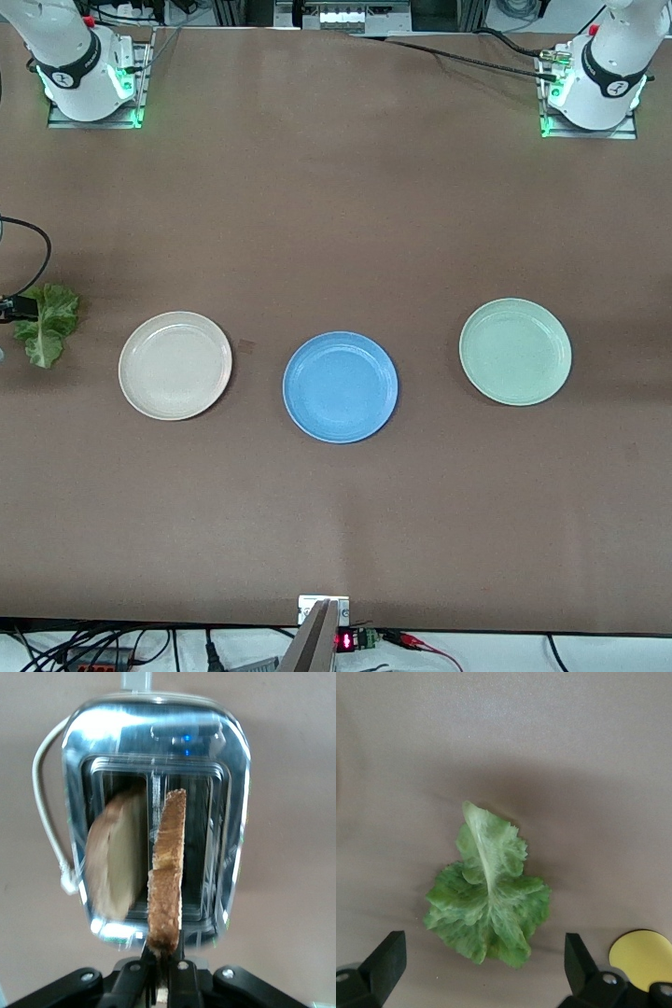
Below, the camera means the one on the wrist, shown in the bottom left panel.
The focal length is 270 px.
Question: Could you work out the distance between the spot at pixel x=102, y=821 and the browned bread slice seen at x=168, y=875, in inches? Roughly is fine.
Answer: 4 in

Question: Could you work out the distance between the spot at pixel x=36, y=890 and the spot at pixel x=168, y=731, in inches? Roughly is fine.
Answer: 17 in

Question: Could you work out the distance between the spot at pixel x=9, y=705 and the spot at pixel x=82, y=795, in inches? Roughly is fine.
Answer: 10 in

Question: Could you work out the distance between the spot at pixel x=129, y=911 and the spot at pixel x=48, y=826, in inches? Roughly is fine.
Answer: 10 in

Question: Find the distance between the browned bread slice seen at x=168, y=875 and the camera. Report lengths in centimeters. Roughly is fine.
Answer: 13 cm

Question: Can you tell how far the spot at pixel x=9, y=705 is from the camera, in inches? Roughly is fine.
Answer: 15 in

